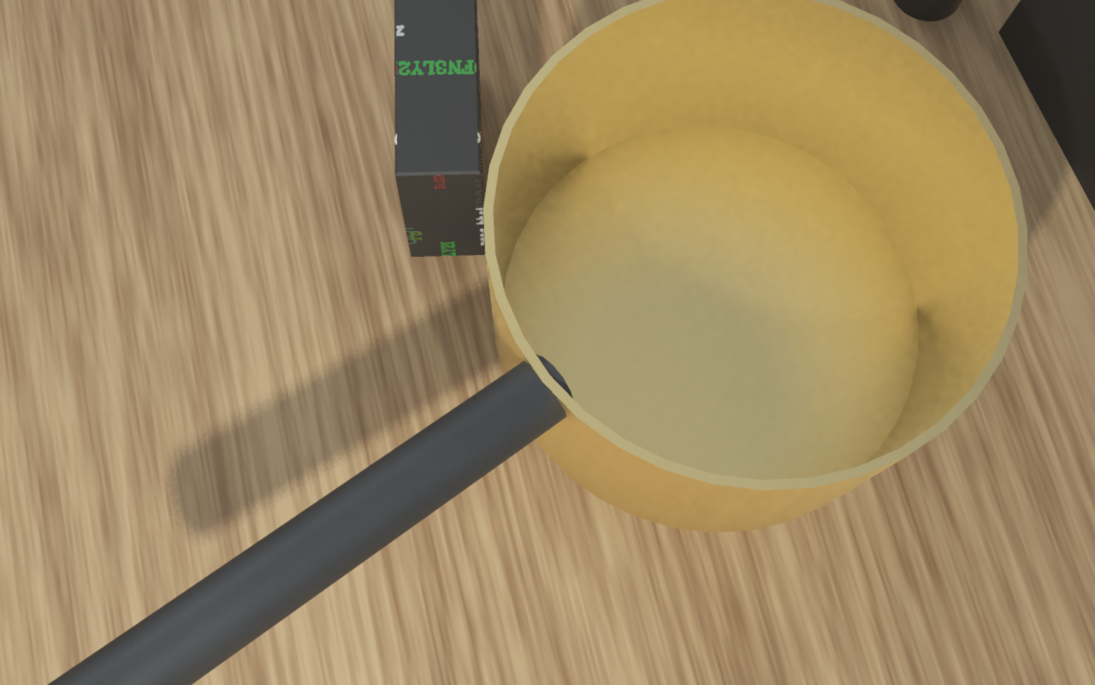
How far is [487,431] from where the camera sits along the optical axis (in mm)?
363

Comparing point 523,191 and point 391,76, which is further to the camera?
point 391,76

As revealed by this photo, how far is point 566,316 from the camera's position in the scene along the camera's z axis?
1.557 feet

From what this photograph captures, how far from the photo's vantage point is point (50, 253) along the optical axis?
0.480m

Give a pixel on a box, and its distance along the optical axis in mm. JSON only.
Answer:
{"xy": [439, 126], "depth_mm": 419}

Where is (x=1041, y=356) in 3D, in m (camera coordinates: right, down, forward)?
(0.189, 0.005, 0.480)

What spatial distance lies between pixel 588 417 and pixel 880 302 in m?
0.165

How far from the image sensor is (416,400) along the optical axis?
467 millimetres

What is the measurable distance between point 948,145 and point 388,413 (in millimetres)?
220

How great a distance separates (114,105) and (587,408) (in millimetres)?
225

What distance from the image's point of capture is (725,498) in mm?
385

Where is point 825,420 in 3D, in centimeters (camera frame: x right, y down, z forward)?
(10.3, 2.9, 46.5)

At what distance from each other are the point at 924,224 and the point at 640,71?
119 mm

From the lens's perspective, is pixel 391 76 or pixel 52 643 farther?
pixel 391 76

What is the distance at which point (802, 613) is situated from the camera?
44.8cm

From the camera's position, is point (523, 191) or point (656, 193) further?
point (656, 193)

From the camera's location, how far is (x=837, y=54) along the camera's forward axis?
43.5 cm

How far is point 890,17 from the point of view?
1.716ft
